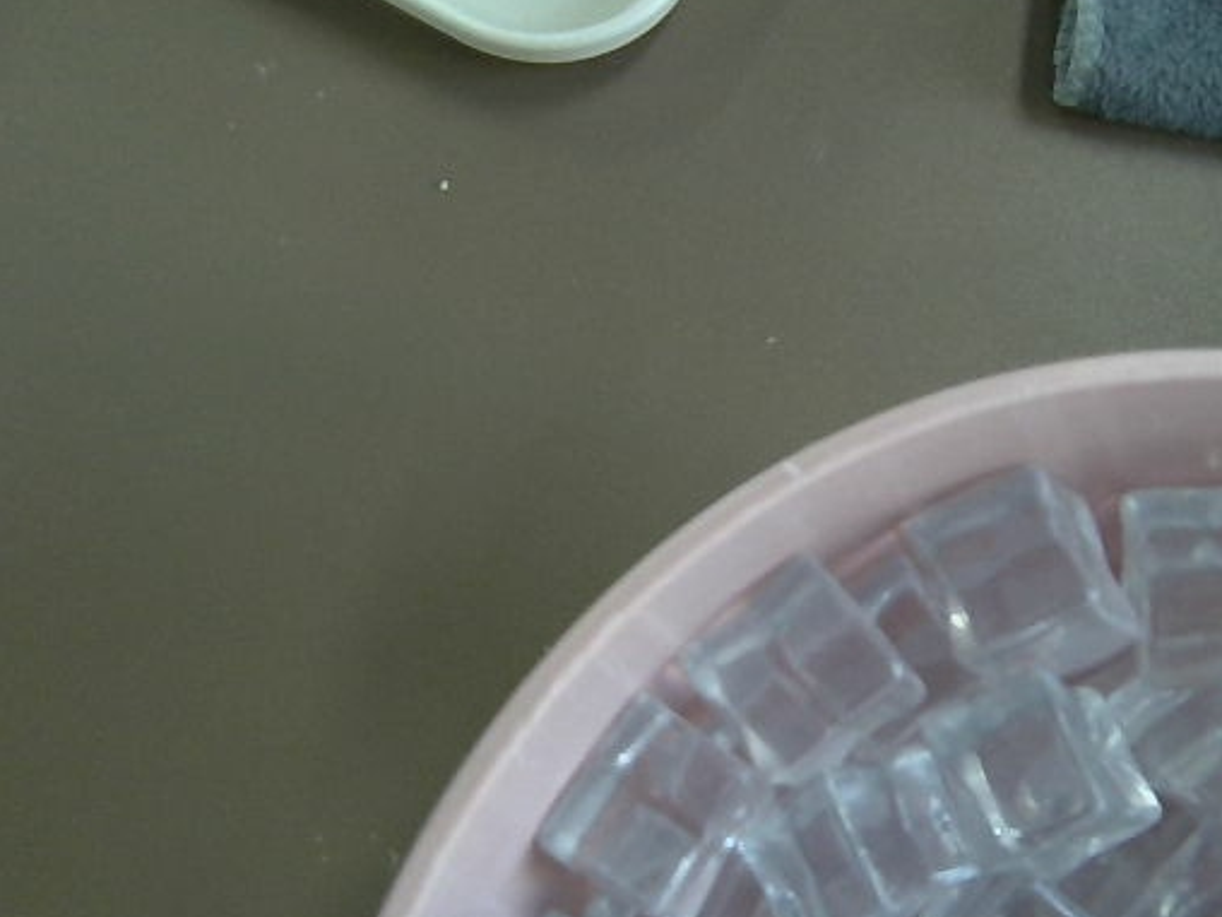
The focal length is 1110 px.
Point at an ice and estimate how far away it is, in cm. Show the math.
Location: (648, 809)
Endpoints: (606, 888), (704, 734)
Apparent span = √((704 - 606)² + (888 - 734)²) = 183 px
Real span ≈ 2.6 cm
Depth = focal length · real span / apparent span = 1110 · 2.6 / 183 = 15.8 cm
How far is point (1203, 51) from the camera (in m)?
0.232
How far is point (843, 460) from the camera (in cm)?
17.1
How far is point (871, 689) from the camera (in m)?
0.164
